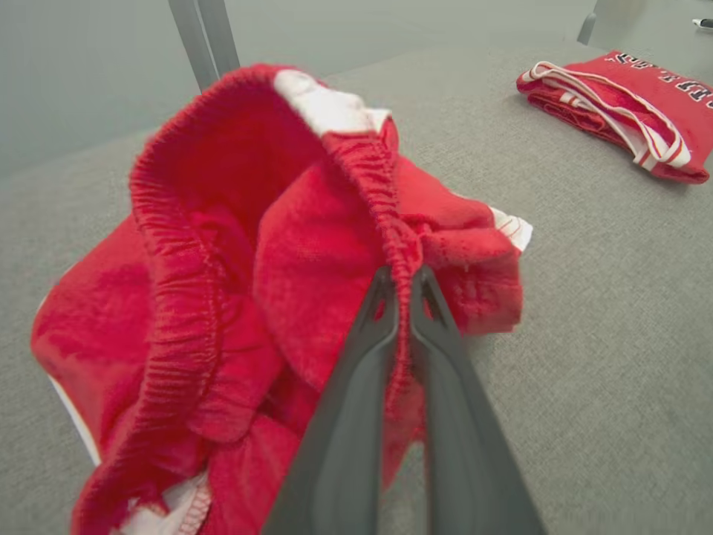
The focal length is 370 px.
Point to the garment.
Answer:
(235, 246)

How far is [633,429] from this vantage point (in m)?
0.173

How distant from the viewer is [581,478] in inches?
6.34

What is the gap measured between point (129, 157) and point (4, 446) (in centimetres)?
21.7

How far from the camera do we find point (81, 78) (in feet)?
1.683

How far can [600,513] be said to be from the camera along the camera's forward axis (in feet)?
0.508

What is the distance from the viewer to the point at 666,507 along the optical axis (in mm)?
158

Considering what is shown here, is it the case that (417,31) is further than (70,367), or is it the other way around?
(417,31)

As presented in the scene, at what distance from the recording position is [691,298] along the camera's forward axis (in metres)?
0.215

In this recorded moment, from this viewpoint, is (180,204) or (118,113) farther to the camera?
(118,113)

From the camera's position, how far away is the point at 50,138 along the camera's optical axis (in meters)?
0.541

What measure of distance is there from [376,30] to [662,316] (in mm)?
726

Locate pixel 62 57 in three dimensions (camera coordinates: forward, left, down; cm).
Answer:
(48.6, 38.8, -27.6)

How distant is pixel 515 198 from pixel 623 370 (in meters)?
0.132

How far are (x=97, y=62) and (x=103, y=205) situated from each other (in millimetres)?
392

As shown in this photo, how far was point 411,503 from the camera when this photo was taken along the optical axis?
154 mm

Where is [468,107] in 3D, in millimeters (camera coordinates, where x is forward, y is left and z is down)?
(336, -108, -155)

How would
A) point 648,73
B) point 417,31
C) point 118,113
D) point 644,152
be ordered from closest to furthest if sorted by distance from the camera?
point 644,152
point 648,73
point 118,113
point 417,31
